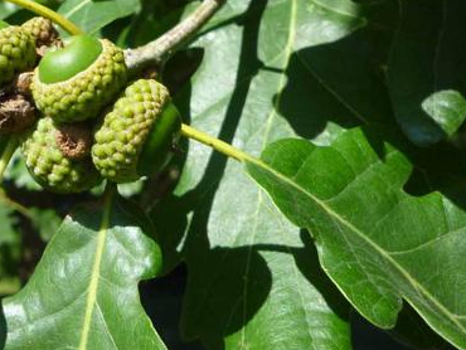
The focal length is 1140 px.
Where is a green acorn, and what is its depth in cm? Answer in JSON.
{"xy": [136, 132], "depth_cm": 17.9}
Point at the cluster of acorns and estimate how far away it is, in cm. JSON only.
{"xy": [64, 101], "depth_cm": 17.8}
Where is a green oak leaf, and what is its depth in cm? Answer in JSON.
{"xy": [237, 220], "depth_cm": 20.9}
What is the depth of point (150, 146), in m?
0.182
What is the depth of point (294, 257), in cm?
20.1
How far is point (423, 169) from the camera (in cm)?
20.3
